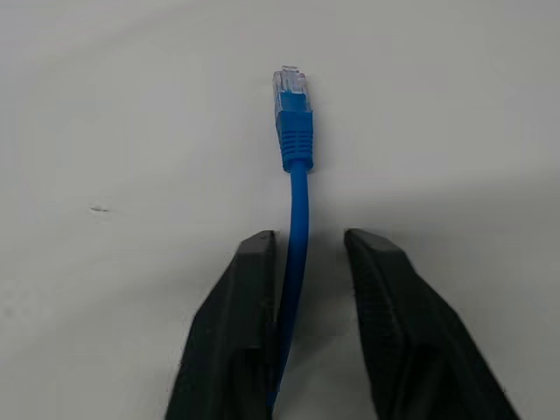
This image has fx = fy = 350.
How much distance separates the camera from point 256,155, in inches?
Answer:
approx. 4.7 in
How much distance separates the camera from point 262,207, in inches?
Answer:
approx. 4.4 in
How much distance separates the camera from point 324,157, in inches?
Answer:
approx. 4.6 in
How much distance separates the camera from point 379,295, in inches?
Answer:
approx. 2.8 in
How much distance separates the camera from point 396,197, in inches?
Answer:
approx. 4.3 in
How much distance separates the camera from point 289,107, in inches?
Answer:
approx. 4.2 in
